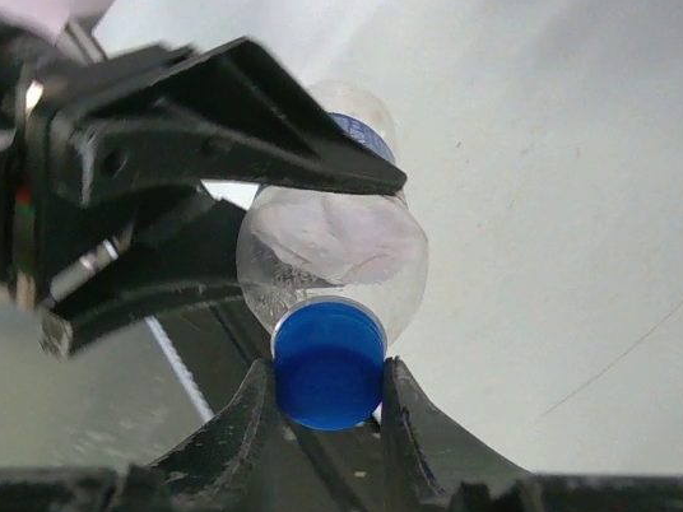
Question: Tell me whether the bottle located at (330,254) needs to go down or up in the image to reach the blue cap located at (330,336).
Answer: down

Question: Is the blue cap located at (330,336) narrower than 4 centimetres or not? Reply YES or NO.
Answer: YES

